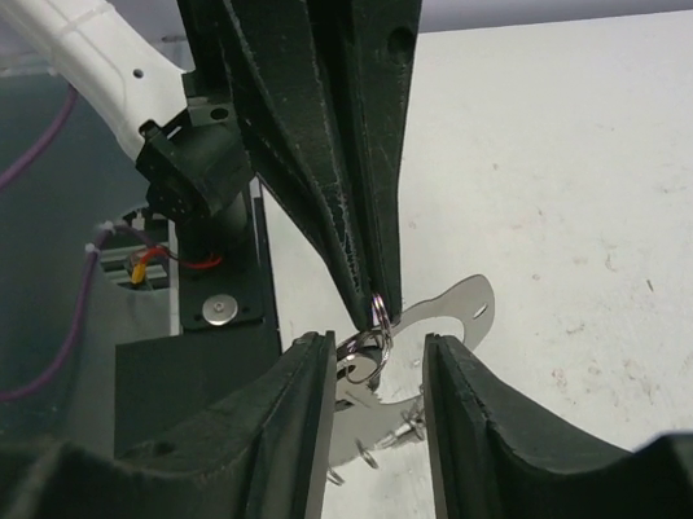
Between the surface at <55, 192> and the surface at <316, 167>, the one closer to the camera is the surface at <316, 167>.
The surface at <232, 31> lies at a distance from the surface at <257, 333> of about 36.5 centimeters.
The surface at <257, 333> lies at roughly 48.5 centimeters from the camera.
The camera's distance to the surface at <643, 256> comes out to 52.6 centimeters.
